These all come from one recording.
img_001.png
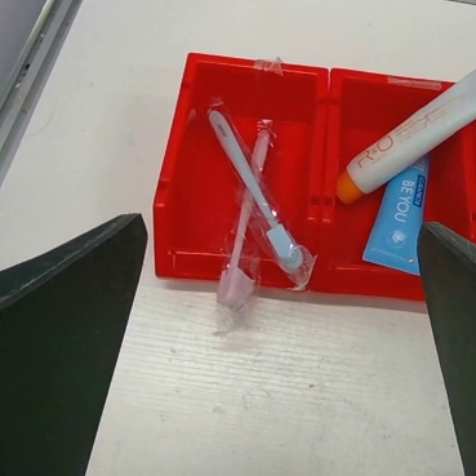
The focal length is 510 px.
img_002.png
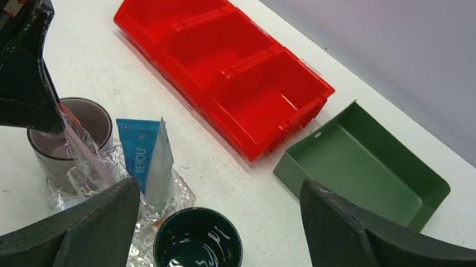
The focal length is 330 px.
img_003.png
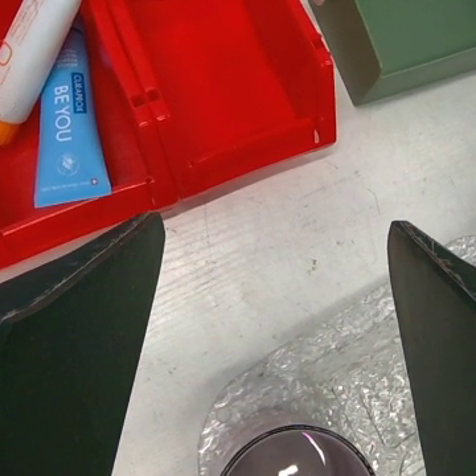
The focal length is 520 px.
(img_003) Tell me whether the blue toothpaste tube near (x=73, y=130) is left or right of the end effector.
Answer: Left
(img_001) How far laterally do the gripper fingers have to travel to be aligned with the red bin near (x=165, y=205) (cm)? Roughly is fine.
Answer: Left: 9 cm
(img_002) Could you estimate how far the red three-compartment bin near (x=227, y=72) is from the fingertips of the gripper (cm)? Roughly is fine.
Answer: 36 cm
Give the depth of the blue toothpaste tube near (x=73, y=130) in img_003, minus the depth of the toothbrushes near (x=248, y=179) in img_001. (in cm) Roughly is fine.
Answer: -9 cm
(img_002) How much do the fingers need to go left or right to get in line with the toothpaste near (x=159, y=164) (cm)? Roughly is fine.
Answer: Left: 6 cm
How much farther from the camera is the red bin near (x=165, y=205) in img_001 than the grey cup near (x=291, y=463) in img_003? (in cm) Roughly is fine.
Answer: 9 cm
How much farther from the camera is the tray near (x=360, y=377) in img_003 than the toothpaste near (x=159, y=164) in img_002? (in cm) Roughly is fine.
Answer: 6 cm
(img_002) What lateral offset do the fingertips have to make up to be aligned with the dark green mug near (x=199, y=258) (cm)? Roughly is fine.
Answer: Left: 3 cm
